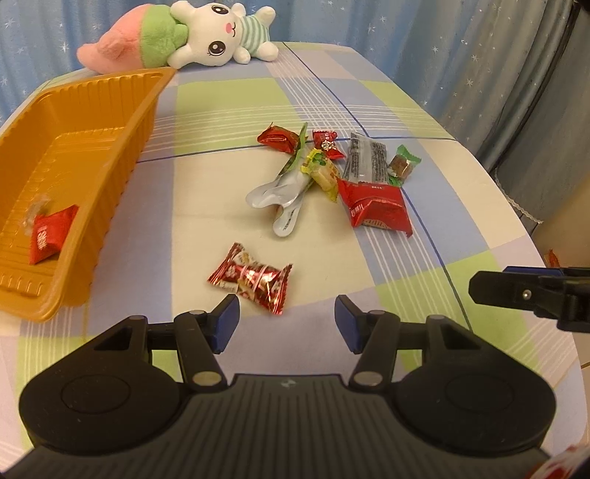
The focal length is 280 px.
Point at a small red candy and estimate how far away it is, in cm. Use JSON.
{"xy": [324, 142], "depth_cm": 26.3}
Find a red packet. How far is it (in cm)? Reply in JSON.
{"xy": [378, 205], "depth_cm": 20.3}
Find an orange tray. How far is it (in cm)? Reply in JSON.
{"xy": [74, 145], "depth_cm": 24.7}
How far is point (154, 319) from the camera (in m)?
0.162
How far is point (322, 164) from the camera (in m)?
0.226
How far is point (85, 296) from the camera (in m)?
0.156
